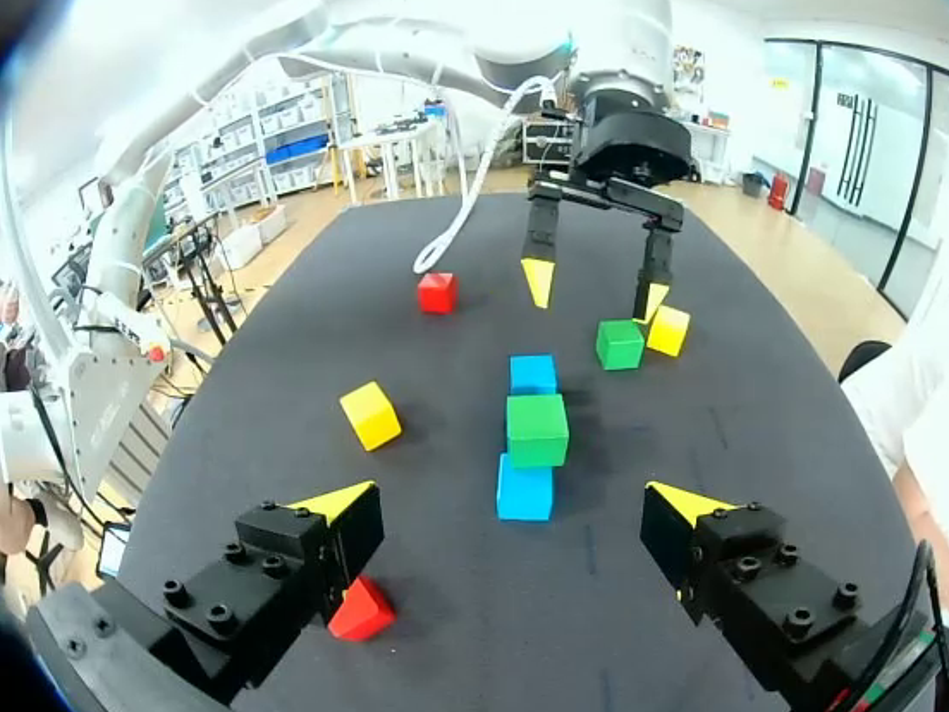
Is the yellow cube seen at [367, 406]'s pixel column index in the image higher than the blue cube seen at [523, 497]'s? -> no
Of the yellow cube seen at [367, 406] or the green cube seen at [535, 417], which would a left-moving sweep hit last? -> the yellow cube
